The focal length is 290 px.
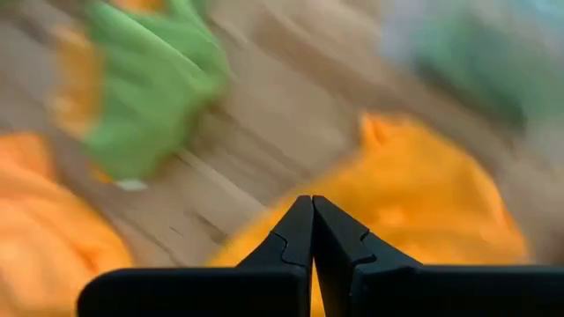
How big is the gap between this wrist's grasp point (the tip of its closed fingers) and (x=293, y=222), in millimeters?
30

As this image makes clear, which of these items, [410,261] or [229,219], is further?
[229,219]

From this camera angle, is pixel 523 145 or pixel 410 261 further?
pixel 523 145

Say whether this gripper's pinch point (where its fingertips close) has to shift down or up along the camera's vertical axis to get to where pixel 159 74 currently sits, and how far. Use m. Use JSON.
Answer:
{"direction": "up", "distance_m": 0.084}

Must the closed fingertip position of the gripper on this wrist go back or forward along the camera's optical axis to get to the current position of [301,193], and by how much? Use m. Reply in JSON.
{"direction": "forward", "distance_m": 0.173}

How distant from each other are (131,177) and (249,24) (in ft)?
0.65

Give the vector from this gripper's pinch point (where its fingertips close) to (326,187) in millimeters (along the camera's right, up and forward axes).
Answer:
(27, -8, 165)

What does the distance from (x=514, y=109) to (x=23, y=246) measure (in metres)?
0.47

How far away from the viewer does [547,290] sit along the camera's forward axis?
0.04 m

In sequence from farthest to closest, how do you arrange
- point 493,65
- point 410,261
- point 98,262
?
point 493,65 → point 98,262 → point 410,261

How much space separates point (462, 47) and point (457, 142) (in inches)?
3.50

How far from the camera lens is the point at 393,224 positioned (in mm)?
262

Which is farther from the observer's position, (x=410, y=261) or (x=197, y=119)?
(x=197, y=119)

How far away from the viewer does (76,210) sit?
0.908 feet

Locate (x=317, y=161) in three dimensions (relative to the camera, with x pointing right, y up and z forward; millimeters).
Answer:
(30, -2, 285)

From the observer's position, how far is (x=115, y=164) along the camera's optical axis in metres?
0.23

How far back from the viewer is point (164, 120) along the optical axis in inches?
9.17

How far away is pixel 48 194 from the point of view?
0.912 ft

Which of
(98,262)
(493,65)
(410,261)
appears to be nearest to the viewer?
(410,261)

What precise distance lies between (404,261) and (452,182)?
23.5 cm

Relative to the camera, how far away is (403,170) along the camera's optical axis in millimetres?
264

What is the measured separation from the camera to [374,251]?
0.07 meters

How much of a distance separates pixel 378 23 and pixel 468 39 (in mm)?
93

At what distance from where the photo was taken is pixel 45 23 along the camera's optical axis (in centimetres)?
32.1

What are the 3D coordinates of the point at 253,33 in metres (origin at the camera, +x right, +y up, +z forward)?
(-0.037, 0.136, 0.306)

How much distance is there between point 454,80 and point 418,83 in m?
0.03

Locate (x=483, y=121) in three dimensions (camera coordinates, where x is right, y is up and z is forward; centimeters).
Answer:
(19.4, 3.7, 28.1)
